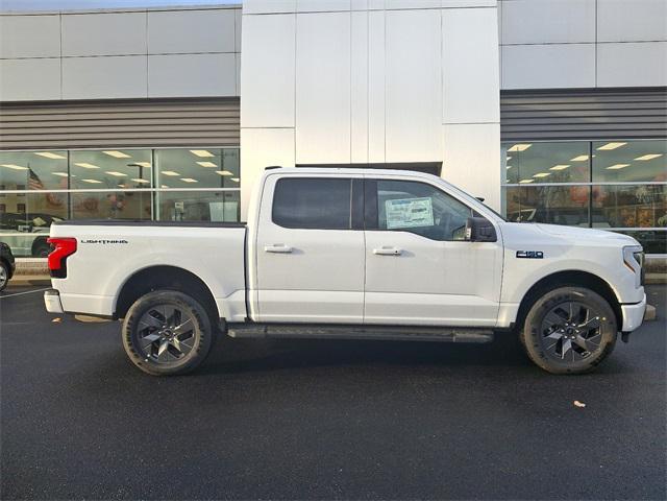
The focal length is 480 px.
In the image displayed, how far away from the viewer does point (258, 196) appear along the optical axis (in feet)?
15.8

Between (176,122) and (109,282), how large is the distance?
980cm

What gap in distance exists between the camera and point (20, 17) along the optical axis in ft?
43.1

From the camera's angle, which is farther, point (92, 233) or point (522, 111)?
point (522, 111)

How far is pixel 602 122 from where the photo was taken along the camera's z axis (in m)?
12.5

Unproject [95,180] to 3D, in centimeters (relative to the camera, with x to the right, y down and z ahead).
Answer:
(-701, -207, 1398)

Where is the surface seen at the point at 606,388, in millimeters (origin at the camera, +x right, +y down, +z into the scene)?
(2500, 1267, 4359)

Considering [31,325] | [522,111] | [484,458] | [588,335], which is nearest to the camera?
[484,458]

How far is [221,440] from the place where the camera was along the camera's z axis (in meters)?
3.39

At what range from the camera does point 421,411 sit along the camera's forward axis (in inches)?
153

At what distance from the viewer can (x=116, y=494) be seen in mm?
2766

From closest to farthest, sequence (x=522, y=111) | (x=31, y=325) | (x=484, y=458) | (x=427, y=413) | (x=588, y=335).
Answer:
(x=484, y=458), (x=427, y=413), (x=588, y=335), (x=31, y=325), (x=522, y=111)

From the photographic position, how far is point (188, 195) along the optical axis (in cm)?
1374

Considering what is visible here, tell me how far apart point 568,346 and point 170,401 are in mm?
3759

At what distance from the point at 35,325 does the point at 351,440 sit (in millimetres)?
6094

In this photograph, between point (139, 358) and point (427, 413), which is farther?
point (139, 358)

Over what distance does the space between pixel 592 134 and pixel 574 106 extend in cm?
87

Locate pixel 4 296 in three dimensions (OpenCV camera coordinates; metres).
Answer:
(-7.10, 1.00, 10.27)

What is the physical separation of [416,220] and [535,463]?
2380mm

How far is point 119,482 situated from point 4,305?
7998 mm

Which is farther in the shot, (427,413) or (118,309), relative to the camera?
(118,309)

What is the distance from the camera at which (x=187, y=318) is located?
469 centimetres

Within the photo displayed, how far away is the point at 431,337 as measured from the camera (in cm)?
454
